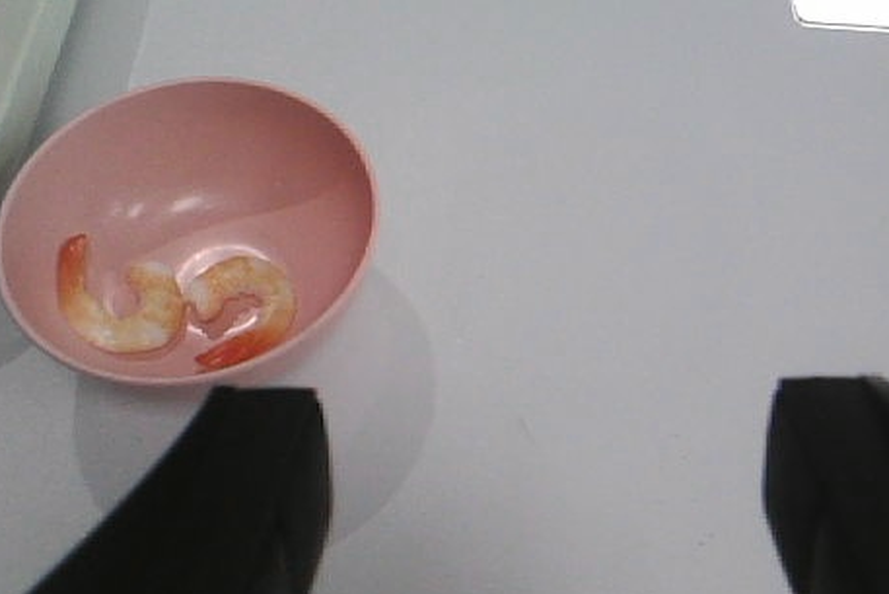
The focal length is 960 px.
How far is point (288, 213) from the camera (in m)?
0.406
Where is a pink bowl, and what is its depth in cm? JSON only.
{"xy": [187, 176], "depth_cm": 40.1}
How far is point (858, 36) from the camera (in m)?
0.524
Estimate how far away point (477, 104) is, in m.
0.471
